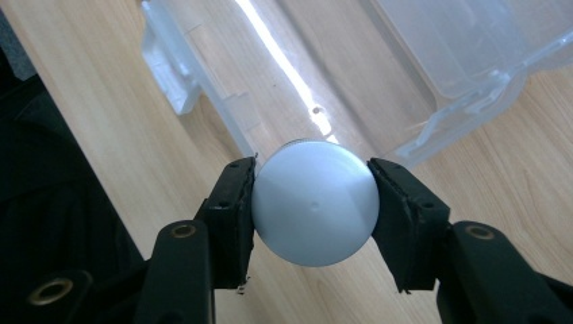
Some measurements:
Question: Depth estimate for the point at x=79, y=100, please. (Unit: inches) Answer in JSON.
Answer: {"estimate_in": 11.7}

Question: From this vantage point, how far off is the point at x=226, y=228 in inches? Answer in JSON.
Answer: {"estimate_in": 2.9}

Question: Which one is more in the foreground, the point at x=297, y=35 or the point at x=376, y=165? Answer in JSON.
Answer: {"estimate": "point at x=376, y=165"}

Question: Find the real distance, not the image one, between the point at x=241, y=68 and the point at x=376, y=165. (Unit: inches) Answer in JSON.
Answer: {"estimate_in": 9.1}

Question: How far off is the point at x=226, y=228 from the point at x=297, y=35 in inches? Answer in JSON.
Answer: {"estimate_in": 10.6}

